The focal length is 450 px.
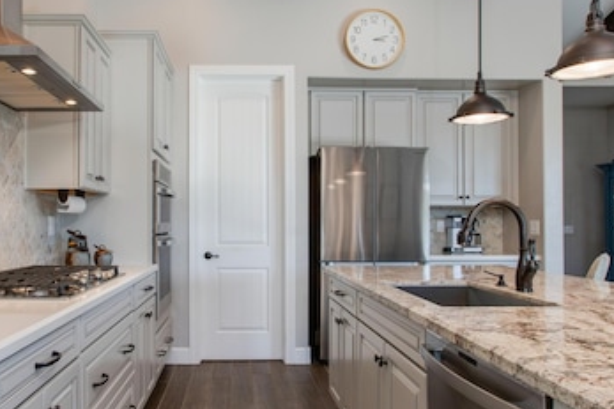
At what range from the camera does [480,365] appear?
1.19 m

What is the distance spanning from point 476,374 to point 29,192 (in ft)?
7.83

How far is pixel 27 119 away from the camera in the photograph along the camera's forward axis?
233cm

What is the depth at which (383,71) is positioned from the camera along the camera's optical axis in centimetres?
405

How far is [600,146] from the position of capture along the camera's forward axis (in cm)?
679

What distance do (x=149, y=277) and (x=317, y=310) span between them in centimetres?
173

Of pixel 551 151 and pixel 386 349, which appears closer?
pixel 386 349

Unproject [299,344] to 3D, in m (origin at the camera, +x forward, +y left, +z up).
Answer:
(3.83, 0.09, -1.19)

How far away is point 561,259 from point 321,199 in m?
2.21

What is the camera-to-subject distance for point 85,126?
244 centimetres

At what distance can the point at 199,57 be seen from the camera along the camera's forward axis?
3755 mm

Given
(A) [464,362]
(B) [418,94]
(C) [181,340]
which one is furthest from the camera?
(B) [418,94]

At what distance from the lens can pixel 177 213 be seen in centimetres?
370

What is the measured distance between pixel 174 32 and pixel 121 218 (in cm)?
179

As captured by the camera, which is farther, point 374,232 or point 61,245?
point 374,232

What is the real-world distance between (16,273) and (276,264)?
2.29m

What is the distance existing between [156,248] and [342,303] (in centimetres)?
129

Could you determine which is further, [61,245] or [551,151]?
[551,151]

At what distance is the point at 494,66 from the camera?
4.19 m

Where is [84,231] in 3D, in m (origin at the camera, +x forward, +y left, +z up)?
(2.84, 1.52, -0.18)

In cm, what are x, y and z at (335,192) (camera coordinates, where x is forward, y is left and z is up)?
(387, -20, 10)

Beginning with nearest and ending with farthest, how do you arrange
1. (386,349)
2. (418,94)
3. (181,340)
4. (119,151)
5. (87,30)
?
1. (386,349)
2. (87,30)
3. (119,151)
4. (181,340)
5. (418,94)

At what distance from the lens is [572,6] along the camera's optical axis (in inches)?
190
